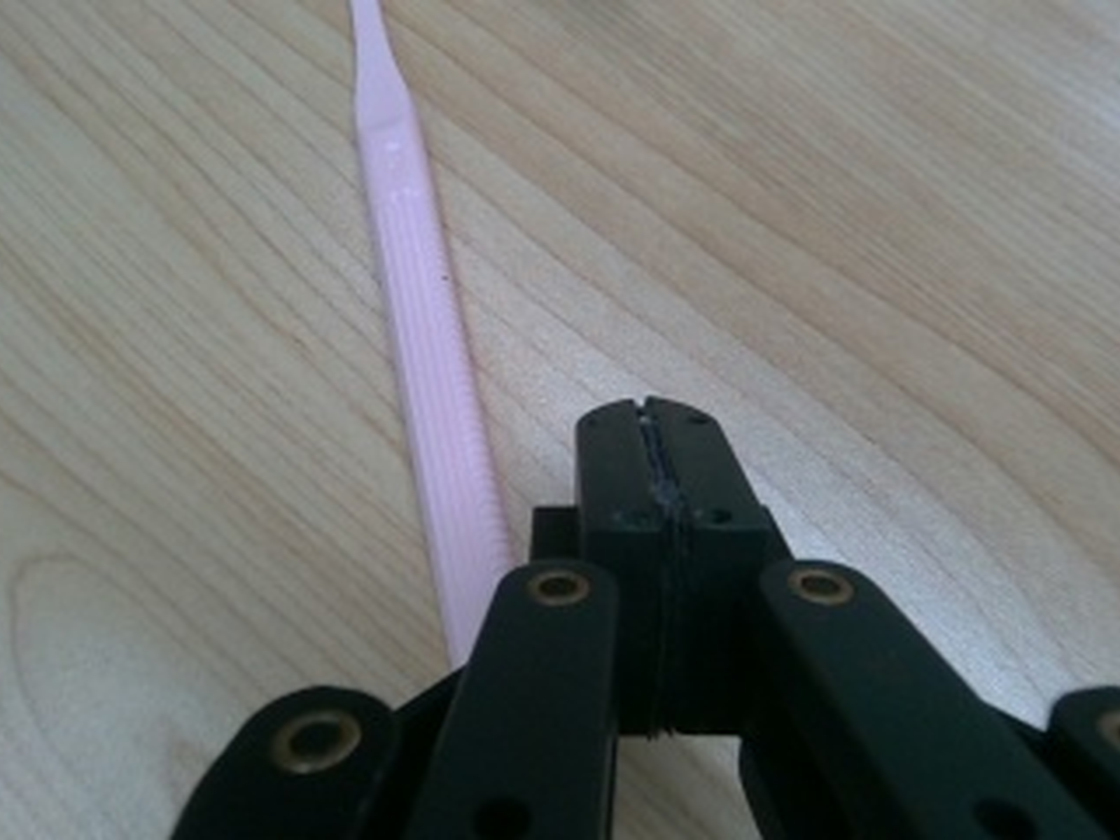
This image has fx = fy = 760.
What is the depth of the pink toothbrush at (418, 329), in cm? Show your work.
Actual size ≈ 1.3 cm
Endpoints: (392, 335), (461, 321)
Size in pixels = √((461 − 392)² + (335 − 321)²) = 70 px
Distance = focal length × actual size ÷ size in pixels = 760 × 1.3 ÷ 70 = 14.1 cm
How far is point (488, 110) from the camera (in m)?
0.156
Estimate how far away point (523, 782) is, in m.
0.050
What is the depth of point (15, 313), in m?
0.145
